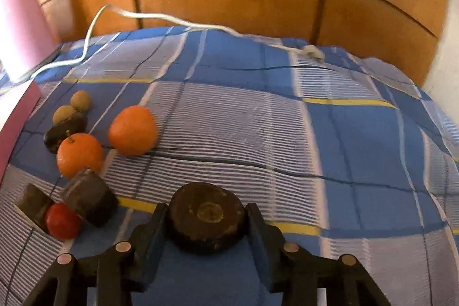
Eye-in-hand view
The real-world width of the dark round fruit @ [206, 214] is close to 0.042 m.
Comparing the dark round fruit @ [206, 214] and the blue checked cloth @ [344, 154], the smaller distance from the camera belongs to the dark round fruit.
